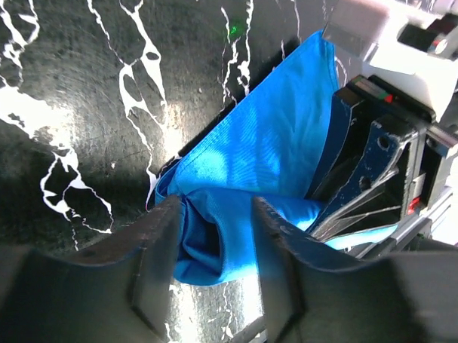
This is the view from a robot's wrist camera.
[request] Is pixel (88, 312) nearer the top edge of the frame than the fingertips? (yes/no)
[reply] No.
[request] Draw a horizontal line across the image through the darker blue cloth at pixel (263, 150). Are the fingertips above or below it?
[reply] The fingertips appear below the darker blue cloth at pixel (263, 150) in the image.
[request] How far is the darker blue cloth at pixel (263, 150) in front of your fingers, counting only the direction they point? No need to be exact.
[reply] The darker blue cloth: 6 centimeters.
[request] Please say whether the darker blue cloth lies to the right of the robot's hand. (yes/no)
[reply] yes
